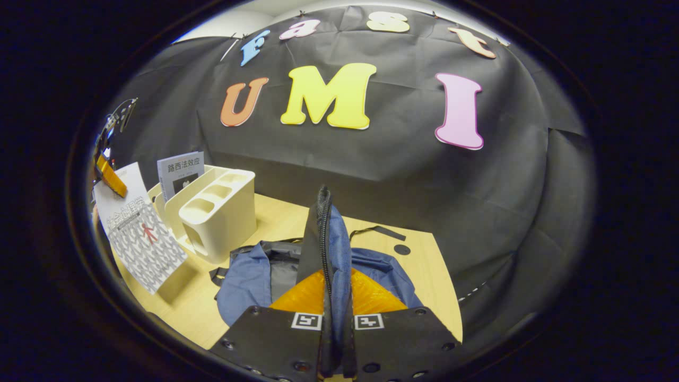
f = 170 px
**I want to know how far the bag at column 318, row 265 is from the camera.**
About 137 millimeters

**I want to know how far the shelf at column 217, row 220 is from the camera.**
About 285 millimeters

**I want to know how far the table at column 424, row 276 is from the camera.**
About 363 millimeters

